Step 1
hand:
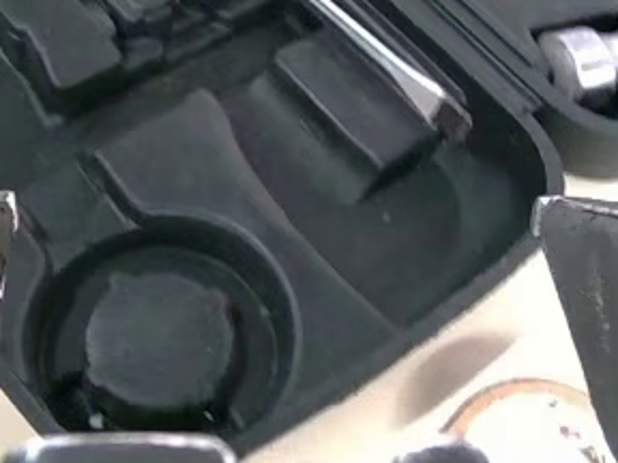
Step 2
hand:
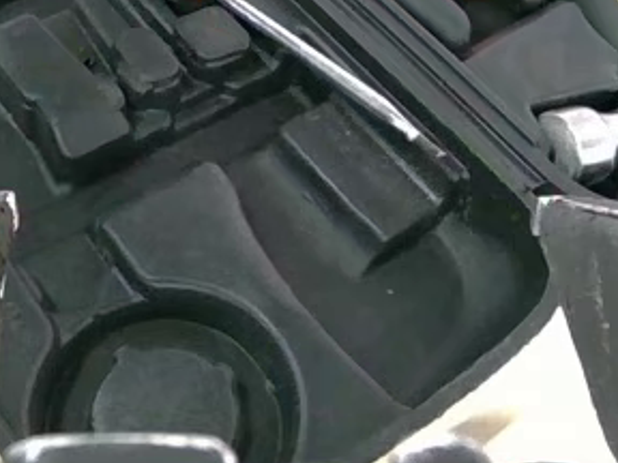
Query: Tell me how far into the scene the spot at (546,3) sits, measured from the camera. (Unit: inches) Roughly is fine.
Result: Approximately 11 inches.
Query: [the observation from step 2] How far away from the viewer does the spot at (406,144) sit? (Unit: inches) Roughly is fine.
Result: Approximately 9 inches.
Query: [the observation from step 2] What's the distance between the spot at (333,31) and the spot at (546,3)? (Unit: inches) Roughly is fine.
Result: Approximately 3 inches.
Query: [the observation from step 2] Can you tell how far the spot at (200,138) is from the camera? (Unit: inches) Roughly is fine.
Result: Approximately 9 inches.
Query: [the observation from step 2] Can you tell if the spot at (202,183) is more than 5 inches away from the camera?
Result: Yes.
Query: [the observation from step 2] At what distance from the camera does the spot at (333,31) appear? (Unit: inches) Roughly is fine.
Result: Approximately 10 inches.
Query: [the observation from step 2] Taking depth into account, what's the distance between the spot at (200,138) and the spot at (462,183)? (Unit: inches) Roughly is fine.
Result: Approximately 3 inches.
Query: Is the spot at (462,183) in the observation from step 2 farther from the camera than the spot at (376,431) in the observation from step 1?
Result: Yes.
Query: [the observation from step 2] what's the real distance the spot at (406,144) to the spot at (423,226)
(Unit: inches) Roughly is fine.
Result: Approximately 1 inch.
